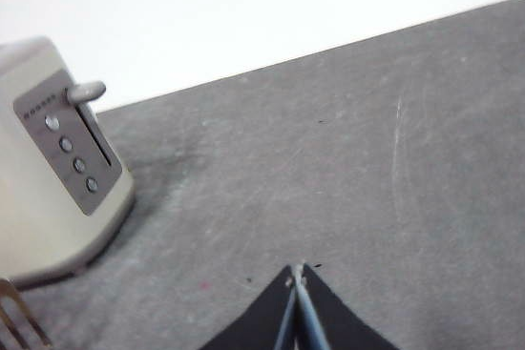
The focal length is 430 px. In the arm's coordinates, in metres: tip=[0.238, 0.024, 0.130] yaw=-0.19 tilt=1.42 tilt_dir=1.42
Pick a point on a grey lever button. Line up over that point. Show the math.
Grey lever button: pixel (87, 91)
Going straight down, the gripper lands: below the image
Offset right in the image ~ -0.180 m
Offset up in the image ~ 0.275 m
Image right, in the arm's axes = (cos(yaw), sin(yaw)) = (cos(-0.19), sin(-0.19)) = (0.982, -0.189)
Image up, in the arm's axes = (-sin(yaw), cos(yaw)) = (0.189, 0.982)
Move = offset right * image right + offset up * image up = -0.180 * (0.982, -0.189) + 0.275 * (0.189, 0.982) = (-0.125, 0.304) m
Goal = tip + move = (0.238, 0.024) + (-0.125, 0.304) = (0.113, 0.328) m
Distance to move = sqrt((-0.125)**2 + 0.304**2) = 0.329 m
Lined up already (within 0.02 m)? 0.329 >= 0.02, so no
